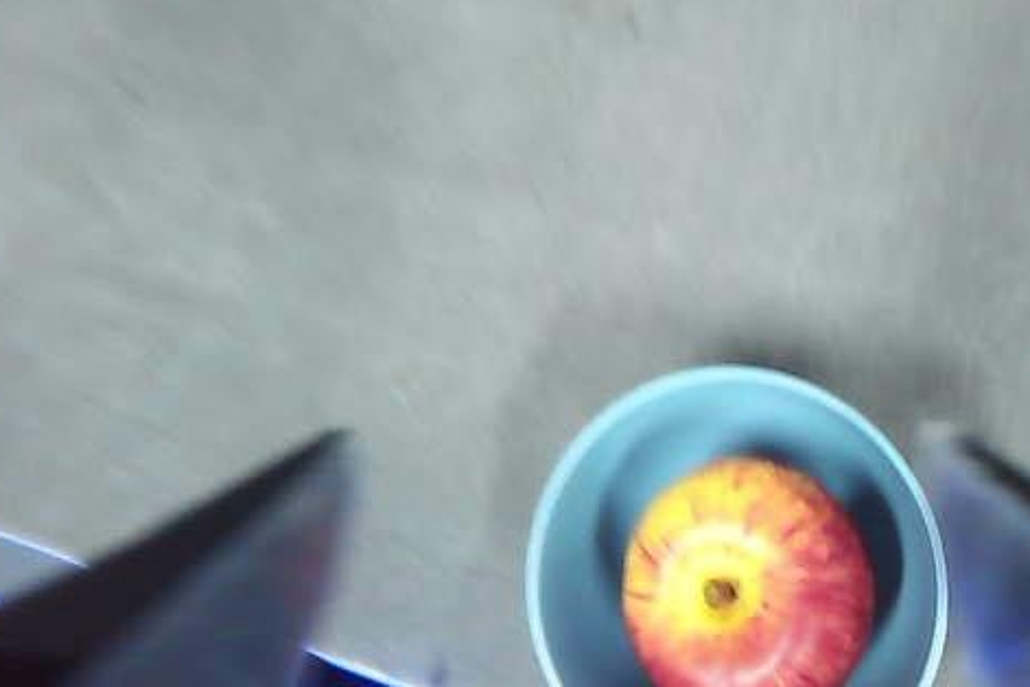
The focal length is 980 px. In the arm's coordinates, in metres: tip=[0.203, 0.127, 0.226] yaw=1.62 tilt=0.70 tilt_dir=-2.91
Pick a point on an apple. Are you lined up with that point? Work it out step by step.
Apple: at (748, 572)
Where the gripper would land if lowered straight down: (728, 524)
Gap right in the picture ≈ 0.005 m
Gap up in the picture ≈ -0.012 m
Picture right, in the arm's axes = (cos(yaw), sin(yaw)) = (cos(1.62), sin(1.62)) = (-0.049, 0.999)
Picture up, in the arm's axes = (-sin(yaw), cos(yaw)) = (-0.999, -0.049)
Move = gap right × picture right + gap up × picture up = 0.005 × (-0.049, 0.999) + (-0.012) × (-0.999, -0.049) = (0.012, 0.006) m
Target = tip + move = (0.203, 0.127) + (0.012, 0.006) = (0.215, 0.133) m
Length of the move = √(0.012² + 0.006²) = 0.013 m
Lined up (within 0.02 m)? 0.013 < 0.02, so yes
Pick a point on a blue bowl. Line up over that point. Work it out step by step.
Blue bowl: at (689, 418)
Where the gripper would land if lowered straight down: (728, 524)
Gap right in the picture ≈ -0.015 m
Gap up in the picture ≈ 0.036 m
Picture right, in the arm's axes = (cos(yaw), sin(yaw)) = (cos(1.62), sin(1.62)) = (-0.049, 0.999)
Picture up, in the arm's axes = (-sin(yaw), cos(yaw)) = (-0.999, -0.049)
Move = gap right × picture right + gap up × picture up = -0.015 × (-0.049, 0.999) + 0.036 × (-0.999, -0.049) = (-0.035, -0.017) m
Target = tip + move = (0.203, 0.127) + (-0.035, -0.017) = (0.168, 0.110) m
Length of the move = √((-0.035)² + (-0.017)²) = 0.039 m
Lined up before moving (within 0.02 m)? 0.039 ≥ 0.02, so no
